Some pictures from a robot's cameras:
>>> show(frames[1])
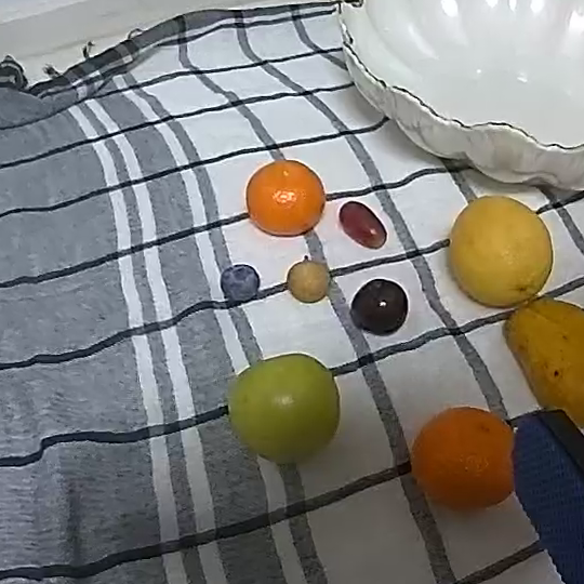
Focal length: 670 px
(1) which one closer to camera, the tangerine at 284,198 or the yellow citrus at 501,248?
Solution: The yellow citrus.
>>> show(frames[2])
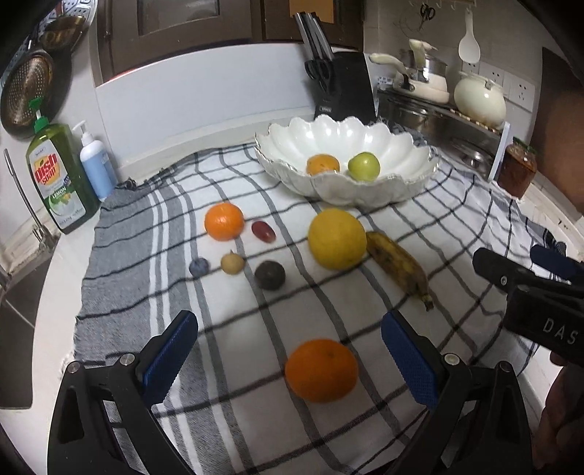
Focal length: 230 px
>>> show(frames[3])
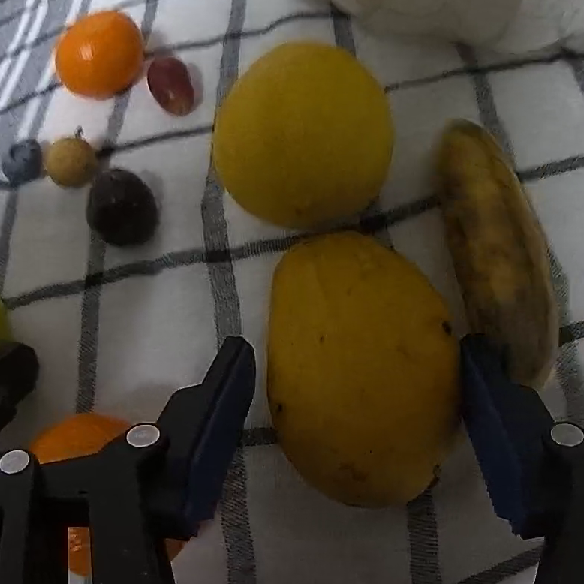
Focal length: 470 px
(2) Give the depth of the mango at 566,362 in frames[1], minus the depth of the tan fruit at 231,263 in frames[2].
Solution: 64 millimeters.
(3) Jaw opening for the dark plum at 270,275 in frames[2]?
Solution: Around 27 millimeters.
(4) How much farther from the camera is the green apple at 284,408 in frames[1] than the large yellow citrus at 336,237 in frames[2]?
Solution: 77 millimeters.
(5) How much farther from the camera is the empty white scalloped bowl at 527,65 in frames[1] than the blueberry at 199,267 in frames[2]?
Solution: 298 millimeters.
